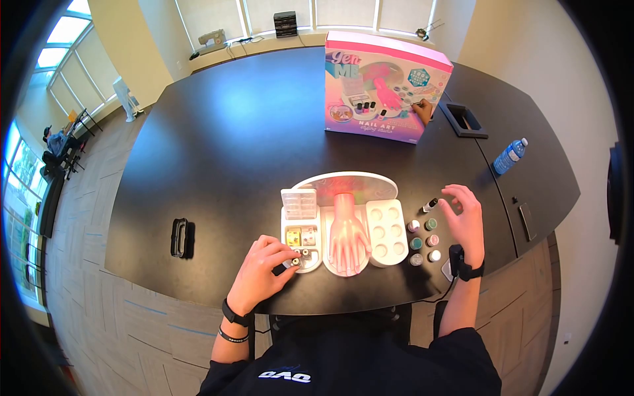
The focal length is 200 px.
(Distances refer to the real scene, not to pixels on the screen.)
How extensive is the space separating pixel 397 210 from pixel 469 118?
0.697 meters

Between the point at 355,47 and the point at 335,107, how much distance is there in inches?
7.75

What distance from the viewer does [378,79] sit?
421mm

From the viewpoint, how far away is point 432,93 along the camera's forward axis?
41.2 centimetres

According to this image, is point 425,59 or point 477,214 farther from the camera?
point 425,59

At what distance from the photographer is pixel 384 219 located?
1.473 feet

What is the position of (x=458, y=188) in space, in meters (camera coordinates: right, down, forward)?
(0.298, -0.009, 0.341)

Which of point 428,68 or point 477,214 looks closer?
point 477,214

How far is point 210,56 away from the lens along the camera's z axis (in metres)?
1.869

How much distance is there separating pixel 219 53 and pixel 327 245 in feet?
8.567

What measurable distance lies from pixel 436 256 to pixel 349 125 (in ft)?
1.472

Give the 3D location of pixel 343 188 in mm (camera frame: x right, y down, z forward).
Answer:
(65, -11, 446)

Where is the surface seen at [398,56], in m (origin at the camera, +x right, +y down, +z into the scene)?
(0.189, -0.308, 0.350)

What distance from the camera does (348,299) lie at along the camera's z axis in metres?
0.418

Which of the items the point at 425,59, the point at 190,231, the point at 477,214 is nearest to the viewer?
the point at 477,214

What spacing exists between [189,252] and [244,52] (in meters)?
2.418

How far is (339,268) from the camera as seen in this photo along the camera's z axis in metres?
0.388

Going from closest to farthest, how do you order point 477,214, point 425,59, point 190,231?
point 477,214, point 425,59, point 190,231

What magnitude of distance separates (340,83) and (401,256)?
442 millimetres

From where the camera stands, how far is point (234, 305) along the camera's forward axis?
30.2cm

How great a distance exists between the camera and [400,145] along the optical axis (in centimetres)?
61.2

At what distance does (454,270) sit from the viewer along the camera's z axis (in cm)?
34.2
